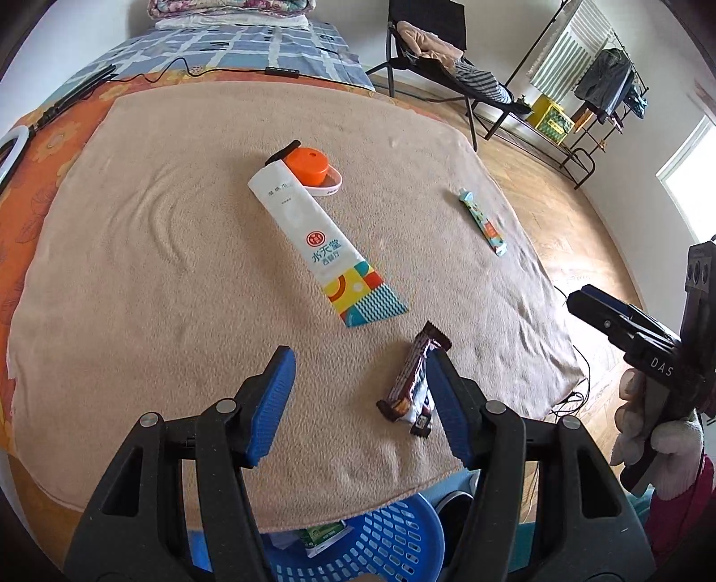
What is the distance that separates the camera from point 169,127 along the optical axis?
0.785 feet

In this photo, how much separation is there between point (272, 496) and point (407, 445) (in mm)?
105

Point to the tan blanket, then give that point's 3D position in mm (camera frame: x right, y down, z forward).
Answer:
(179,251), at (-142, -25, 185)

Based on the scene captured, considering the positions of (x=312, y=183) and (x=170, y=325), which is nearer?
(x=170, y=325)

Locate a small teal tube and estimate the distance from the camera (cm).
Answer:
[482,222], 34.3 cm

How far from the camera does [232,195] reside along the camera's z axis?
227 millimetres

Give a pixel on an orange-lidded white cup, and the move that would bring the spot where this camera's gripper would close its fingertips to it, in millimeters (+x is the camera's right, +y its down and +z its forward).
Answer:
[313, 170], offset (-43, -142, 117)

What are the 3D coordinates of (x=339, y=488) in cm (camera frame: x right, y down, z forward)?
(-1.3, 14.1, 15.1)

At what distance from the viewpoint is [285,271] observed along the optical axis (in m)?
0.21

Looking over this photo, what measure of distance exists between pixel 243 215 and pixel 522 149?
222.7cm

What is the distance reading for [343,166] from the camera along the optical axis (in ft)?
0.98

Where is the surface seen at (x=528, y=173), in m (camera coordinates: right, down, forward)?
(1.138, -0.731, 1.498)

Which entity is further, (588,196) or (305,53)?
(588,196)

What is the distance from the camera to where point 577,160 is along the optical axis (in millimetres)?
1805

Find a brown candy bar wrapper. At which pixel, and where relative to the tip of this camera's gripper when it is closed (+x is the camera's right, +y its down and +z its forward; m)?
[414,381], offset (0.041, 0.038, 0.063)

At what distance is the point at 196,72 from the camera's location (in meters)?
0.33

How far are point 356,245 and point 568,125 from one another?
224.0cm

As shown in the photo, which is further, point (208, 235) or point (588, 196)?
point (588, 196)

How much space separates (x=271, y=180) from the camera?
0.753ft

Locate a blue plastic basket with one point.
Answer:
(381, 546)

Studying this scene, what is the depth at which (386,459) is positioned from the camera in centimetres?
17.1

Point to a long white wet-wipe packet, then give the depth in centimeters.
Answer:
(322, 244), 20.7 centimeters

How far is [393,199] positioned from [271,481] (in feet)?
0.95
